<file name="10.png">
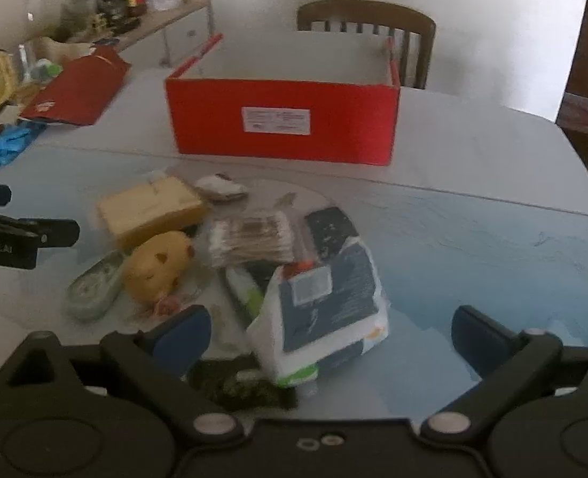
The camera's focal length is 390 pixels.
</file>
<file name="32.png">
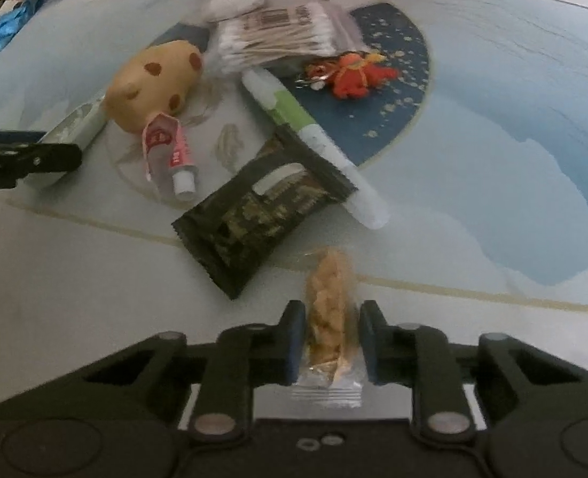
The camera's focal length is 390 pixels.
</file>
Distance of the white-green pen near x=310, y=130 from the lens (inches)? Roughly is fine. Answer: 8 inches.
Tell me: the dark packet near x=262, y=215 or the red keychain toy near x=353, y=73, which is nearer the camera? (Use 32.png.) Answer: The dark packet.
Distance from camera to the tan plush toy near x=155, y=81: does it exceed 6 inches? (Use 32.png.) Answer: Yes.
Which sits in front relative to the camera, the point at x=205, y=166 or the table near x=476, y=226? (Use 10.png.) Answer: The table near x=476, y=226.
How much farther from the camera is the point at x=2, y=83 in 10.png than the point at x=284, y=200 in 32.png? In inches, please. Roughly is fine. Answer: 19 inches.
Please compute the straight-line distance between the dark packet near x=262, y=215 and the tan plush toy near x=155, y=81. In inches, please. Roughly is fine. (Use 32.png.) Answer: 5 inches.
